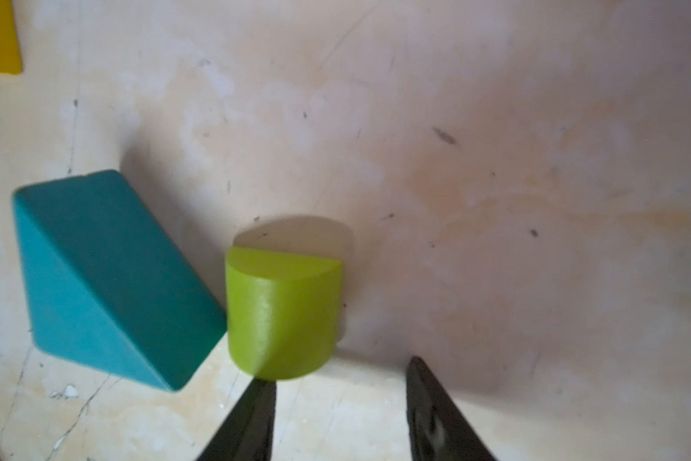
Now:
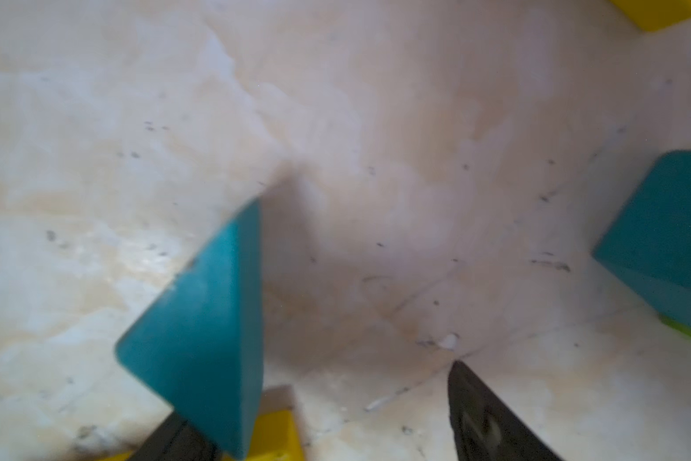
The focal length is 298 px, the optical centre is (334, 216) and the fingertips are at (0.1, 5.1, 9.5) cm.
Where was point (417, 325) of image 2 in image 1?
[41, 384]
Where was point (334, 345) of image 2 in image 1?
[4, 410]
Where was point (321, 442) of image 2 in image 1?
out of view
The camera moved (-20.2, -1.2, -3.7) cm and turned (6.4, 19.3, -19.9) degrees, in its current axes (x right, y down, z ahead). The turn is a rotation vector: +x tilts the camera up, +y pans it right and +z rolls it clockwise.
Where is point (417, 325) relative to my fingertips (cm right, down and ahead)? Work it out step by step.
In image 1: (41, 384)
Lens distortion: small
Corrected for the turn = (41, 384) rotated by (-6.4, -19.3, 19.9) degrees = (-424, 342)
Disparity in x = -424 − 417 = -841 px
Pixels from centre = -424 − 334 = -758 px
Depth = (focal length × move right − pixels from centre × move ahead) ÷ disparity = (298 × (-20.2) − (-758) × (-3.7)) ÷ (-841) = (-6019.6 − 2804.6) ÷ (-841) = -8824.2 ÷ (-841) = 10.5 cm
Right of the camera ≈ 2.9 cm
Down from the camera ≈ 3.6 cm
From the fingertips = (right, down, depth) − fingertips = (2.9, 3.6, 10.5) − (0.1, 5.1, 9.5) = (2.8, -1.5, 1.0) cm
Between the fingers? no
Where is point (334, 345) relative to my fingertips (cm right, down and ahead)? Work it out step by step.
In image 1: (4, 410)
Lens distortion: small
Corrected for the turn = (4, 410) rotated by (-6.4, -19.3, 19.9) degrees = (-587, 378)
Disparity in x = -587 − 334 = -921 px
Pixels from centre = -587 − 334 = -921 px
Depth = (focal length × move right − pixels from centre × move ahead) ÷ disparity = (298 × (-20.2) − (-921) × (-3.7)) ÷ (-921) = (-6019.6 − 3407.7) ÷ (-921) = -9427.3 ÷ (-921) = 10.2 cm
Right of the camera ≈ 0.0 cm
Down from the camera ≈ 4.1 cm
From the fingertips = (right, down, depth) − fingertips = (0.0, 4.1, 10.2) − (0.1, 5.1, 9.5) = (-0.1, -1.0, 0.7) cm
Between the fingers? maybe
